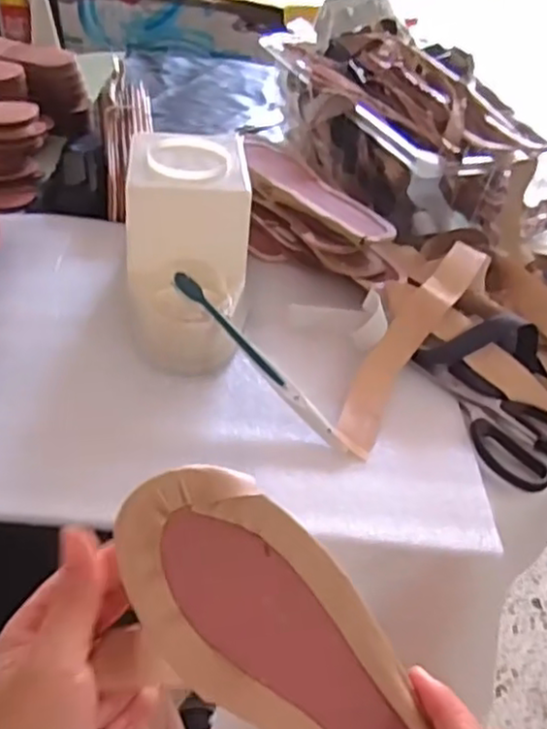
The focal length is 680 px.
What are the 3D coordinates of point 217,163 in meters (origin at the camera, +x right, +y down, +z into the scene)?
(-0.046, -0.163, 0.564)

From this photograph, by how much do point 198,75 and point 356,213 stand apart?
0.58 meters

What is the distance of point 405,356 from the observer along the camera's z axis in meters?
0.55

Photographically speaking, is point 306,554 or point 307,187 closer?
point 306,554

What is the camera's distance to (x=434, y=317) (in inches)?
21.60

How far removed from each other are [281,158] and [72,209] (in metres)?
0.22

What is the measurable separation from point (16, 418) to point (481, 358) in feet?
1.18

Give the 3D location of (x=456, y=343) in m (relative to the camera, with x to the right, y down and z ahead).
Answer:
(0.155, -0.017, 0.585)

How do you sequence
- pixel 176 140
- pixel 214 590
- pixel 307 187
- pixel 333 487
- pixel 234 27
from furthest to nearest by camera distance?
pixel 234 27 > pixel 307 187 > pixel 176 140 > pixel 333 487 > pixel 214 590

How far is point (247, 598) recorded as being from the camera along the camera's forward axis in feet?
0.89

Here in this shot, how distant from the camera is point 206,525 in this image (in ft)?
0.88

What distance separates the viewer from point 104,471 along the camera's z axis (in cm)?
43.7

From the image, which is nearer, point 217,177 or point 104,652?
point 104,652

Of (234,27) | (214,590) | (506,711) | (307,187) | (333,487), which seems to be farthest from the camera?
(234,27)

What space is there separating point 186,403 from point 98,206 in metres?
0.29

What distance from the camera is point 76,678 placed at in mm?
266

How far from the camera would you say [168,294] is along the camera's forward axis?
53.8 centimetres

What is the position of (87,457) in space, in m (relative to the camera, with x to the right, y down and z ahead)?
(-0.122, 0.061, 0.442)

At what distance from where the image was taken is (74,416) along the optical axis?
46.4 cm

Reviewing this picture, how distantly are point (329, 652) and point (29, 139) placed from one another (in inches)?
25.03

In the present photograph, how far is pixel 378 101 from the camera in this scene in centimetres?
73.1

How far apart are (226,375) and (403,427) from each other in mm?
141

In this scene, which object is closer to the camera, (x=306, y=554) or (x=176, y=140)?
(x=306, y=554)
